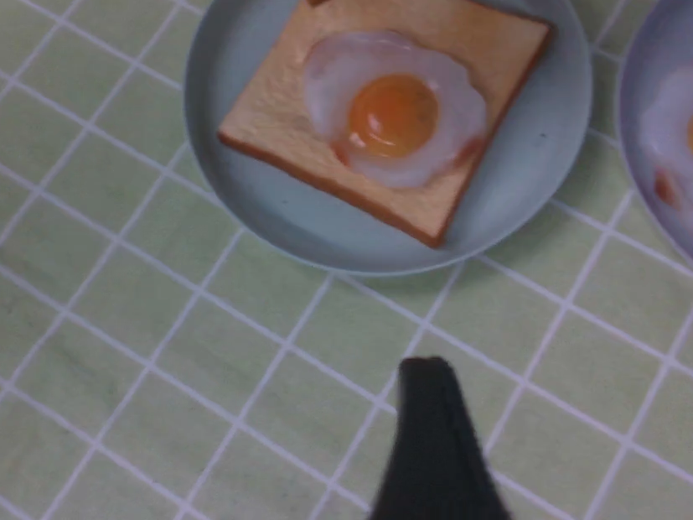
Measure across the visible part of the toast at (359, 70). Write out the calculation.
Physical size: about 11.1 cm
Edges: (282, 32), (492, 137)
Size in pixels = sqrt((492 - 282)^2 + (137 - 32)^2) = 235 px
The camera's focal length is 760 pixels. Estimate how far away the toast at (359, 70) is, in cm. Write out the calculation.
Distance from the camera = focal length * physical size / size in pixels = 760 * 11.1 / 235 = 35.9 cm
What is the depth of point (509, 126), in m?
0.360
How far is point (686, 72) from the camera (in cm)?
35.6
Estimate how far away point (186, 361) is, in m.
0.339
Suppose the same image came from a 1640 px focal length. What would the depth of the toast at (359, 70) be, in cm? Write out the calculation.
Distance from the camera = focal length * physical size / size in pixels = 1640 * 11.1 / 235 = 77.5 cm
